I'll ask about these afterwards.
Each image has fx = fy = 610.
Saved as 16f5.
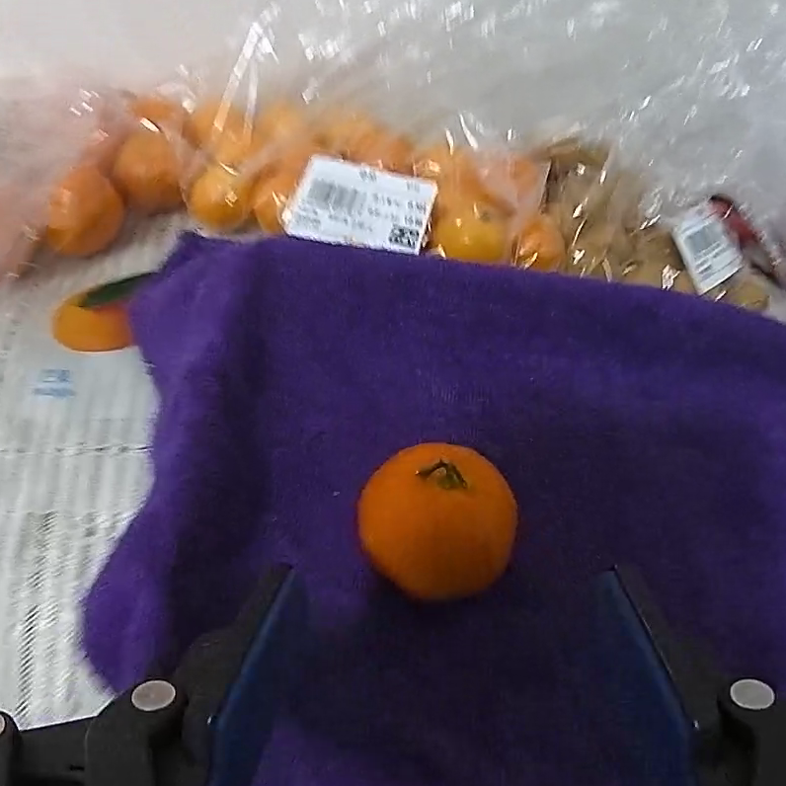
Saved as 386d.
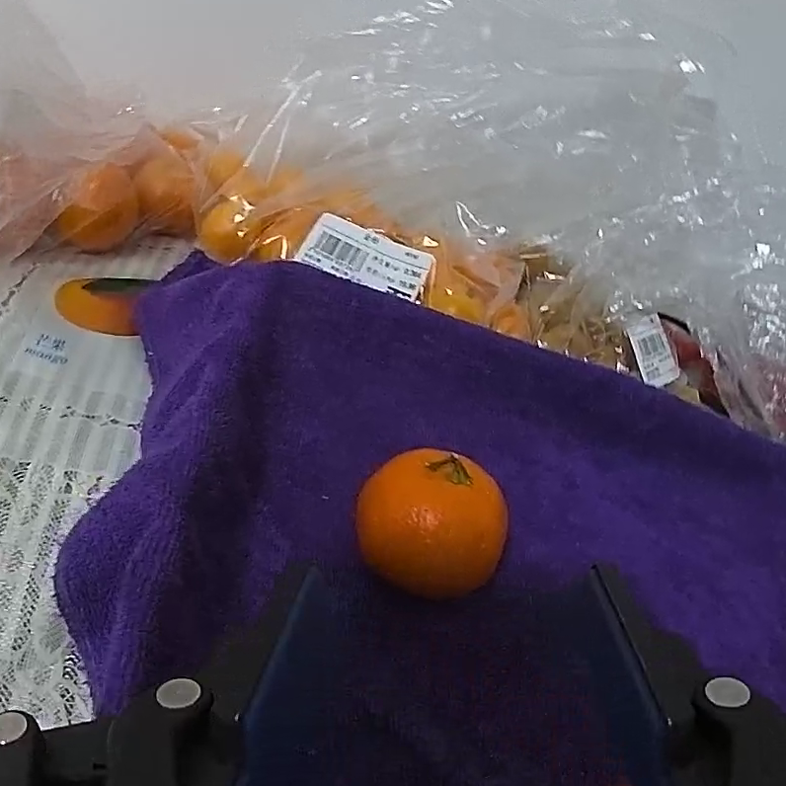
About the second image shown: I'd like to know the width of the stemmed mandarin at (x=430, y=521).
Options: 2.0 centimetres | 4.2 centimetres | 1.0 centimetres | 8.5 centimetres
4.2 centimetres
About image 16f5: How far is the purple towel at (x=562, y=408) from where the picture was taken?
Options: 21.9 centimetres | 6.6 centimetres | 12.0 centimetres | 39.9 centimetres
21.9 centimetres
